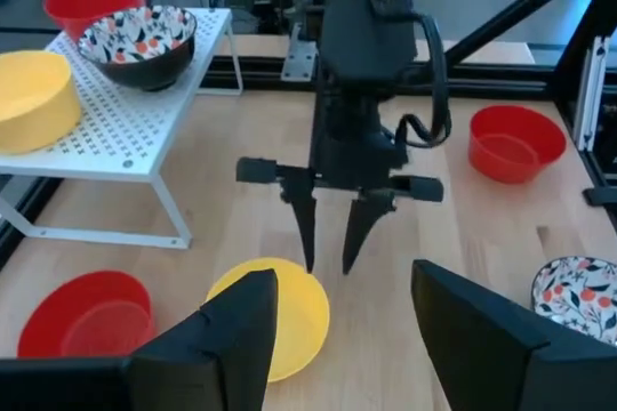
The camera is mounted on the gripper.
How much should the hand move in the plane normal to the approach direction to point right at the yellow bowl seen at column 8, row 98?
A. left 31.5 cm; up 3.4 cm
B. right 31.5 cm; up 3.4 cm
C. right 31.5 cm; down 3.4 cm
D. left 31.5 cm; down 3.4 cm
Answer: A. left 31.5 cm; up 3.4 cm
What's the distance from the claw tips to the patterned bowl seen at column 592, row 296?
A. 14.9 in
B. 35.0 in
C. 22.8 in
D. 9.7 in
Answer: A. 14.9 in
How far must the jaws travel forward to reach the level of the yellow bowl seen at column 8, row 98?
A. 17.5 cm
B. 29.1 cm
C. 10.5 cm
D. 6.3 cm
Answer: B. 29.1 cm
